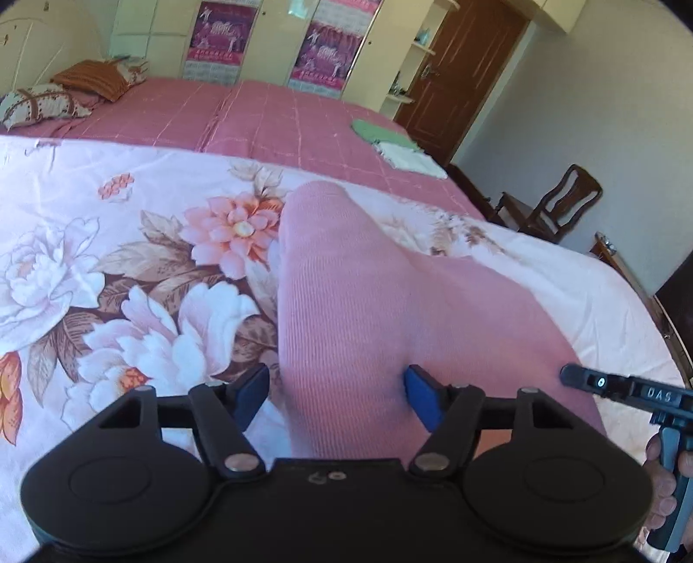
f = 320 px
Prompt: The spot at pixel (124, 69) — depth in centimeters?
Response: about 100.7 cm

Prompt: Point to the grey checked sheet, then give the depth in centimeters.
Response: no grey checked sheet in view

